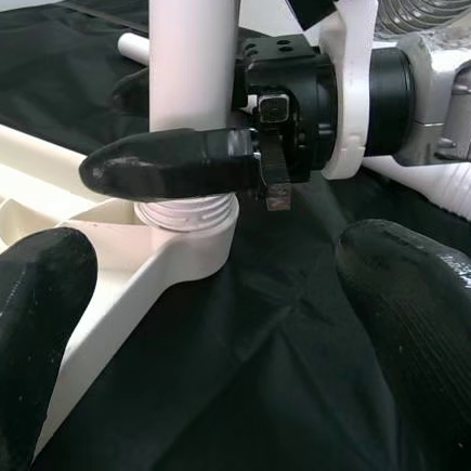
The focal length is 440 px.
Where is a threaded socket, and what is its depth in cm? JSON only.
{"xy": [185, 222], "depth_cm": 19.6}
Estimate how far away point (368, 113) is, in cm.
15.8
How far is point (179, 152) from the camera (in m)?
0.15
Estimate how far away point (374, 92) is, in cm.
15.9
